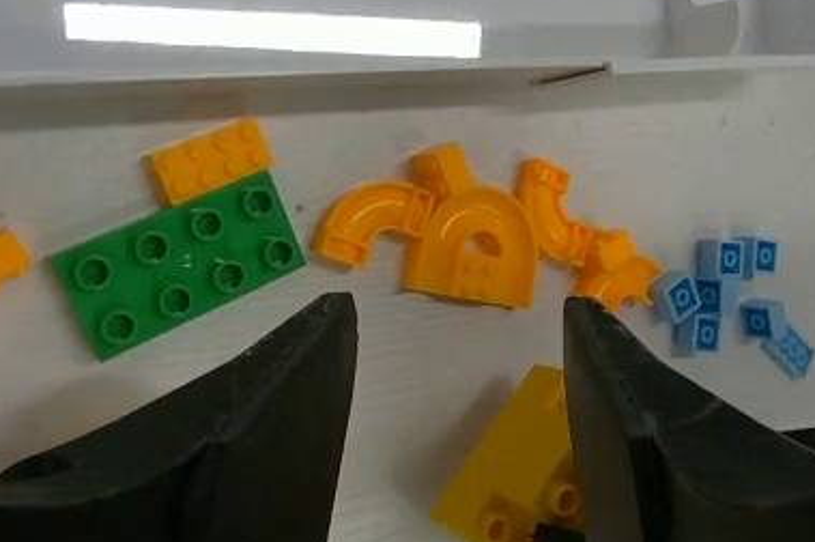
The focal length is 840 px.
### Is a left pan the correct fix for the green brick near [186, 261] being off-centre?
yes

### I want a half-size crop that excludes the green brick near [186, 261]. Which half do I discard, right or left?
left

